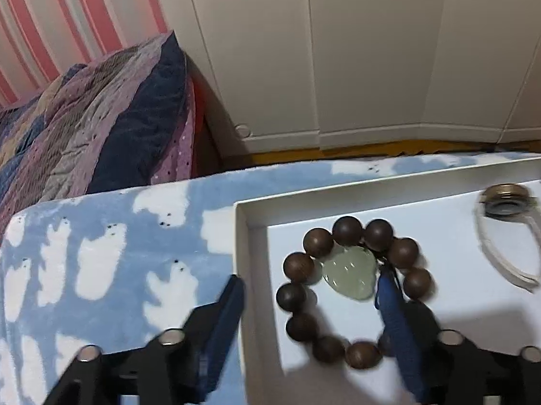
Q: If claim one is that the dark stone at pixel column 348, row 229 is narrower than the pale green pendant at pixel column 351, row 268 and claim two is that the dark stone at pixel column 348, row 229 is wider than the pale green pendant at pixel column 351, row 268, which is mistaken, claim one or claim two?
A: claim two
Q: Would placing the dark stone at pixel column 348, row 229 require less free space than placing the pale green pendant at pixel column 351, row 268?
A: yes
